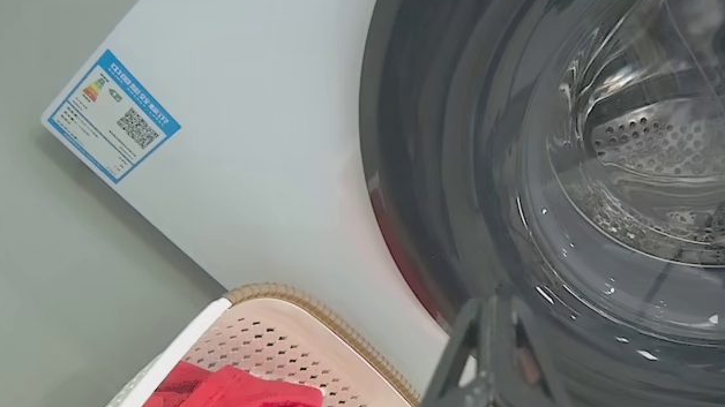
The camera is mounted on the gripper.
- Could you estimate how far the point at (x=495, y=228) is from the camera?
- 15.9 inches.
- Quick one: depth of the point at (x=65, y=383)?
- 19.1 inches.
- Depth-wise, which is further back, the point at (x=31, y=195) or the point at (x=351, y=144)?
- The point at (x=31, y=195).
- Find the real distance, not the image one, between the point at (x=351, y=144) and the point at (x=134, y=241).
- 10.9 inches.
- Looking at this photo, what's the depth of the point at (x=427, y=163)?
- 15.2 inches.
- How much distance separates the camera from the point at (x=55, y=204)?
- 21.8 inches.
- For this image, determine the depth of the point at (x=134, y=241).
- 23.2 inches.
